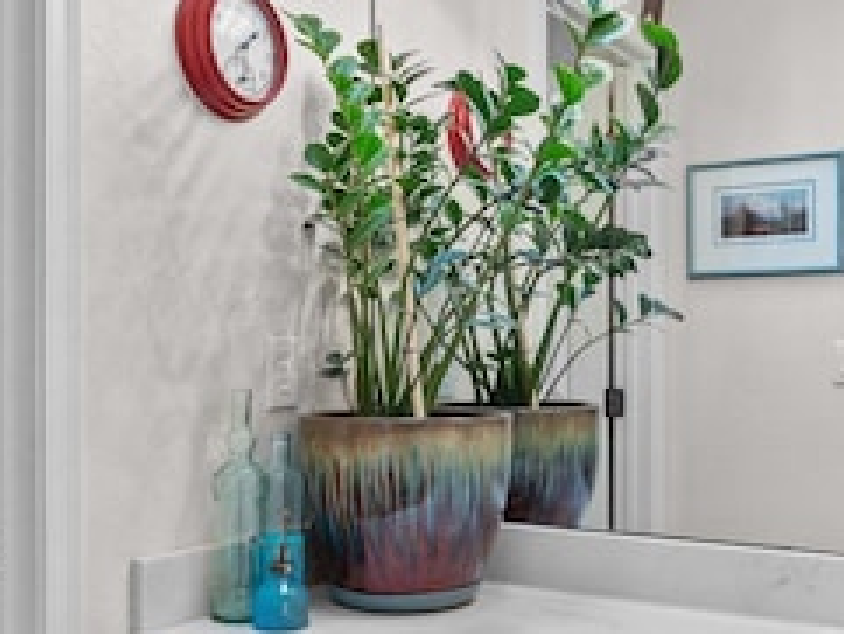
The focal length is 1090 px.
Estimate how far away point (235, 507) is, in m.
1.58
